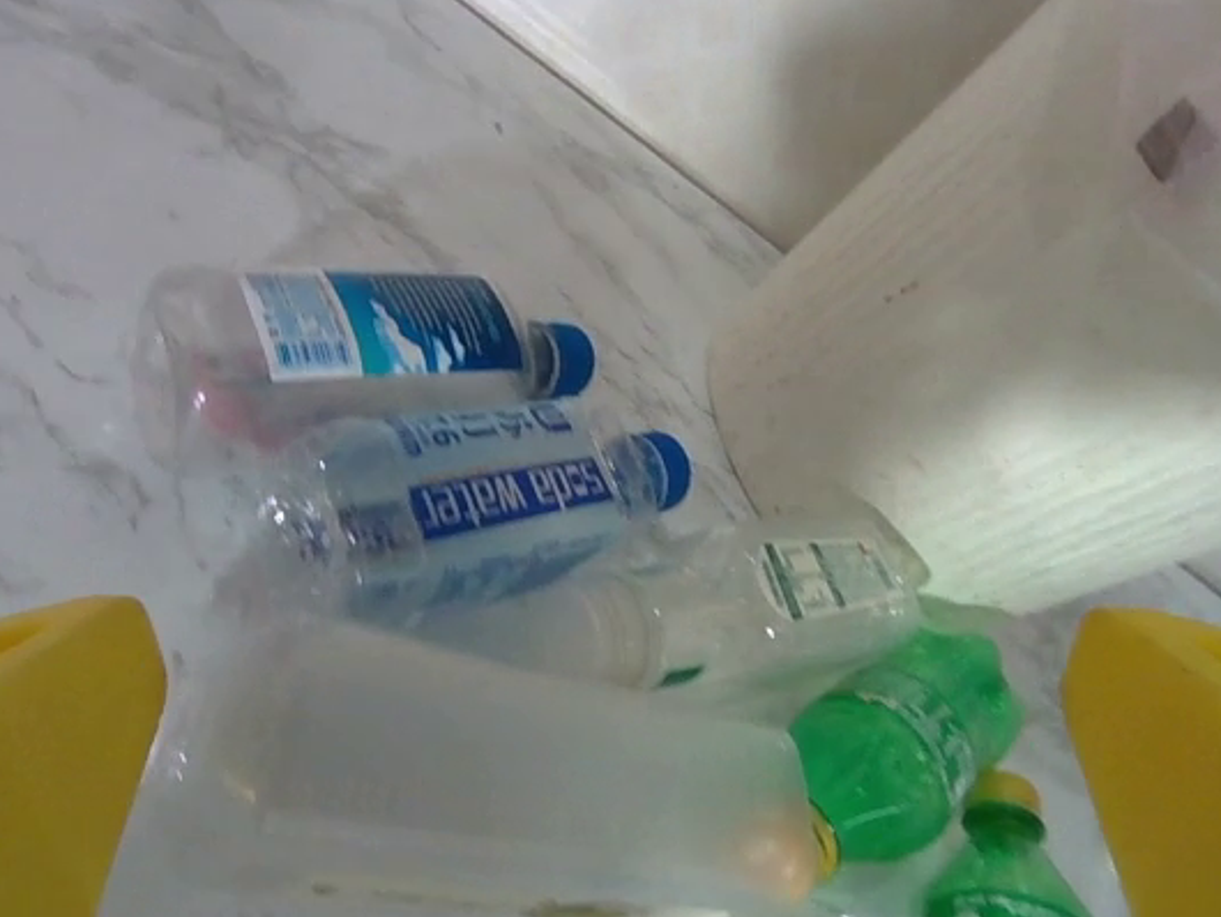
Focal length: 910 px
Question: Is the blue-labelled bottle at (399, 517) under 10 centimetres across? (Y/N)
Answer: Y.

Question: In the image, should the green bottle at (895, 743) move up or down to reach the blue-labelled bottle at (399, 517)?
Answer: Up.

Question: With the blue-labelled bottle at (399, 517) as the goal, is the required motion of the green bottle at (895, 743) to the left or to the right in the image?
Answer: Left.

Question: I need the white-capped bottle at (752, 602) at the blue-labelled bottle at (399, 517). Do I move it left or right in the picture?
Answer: Left.

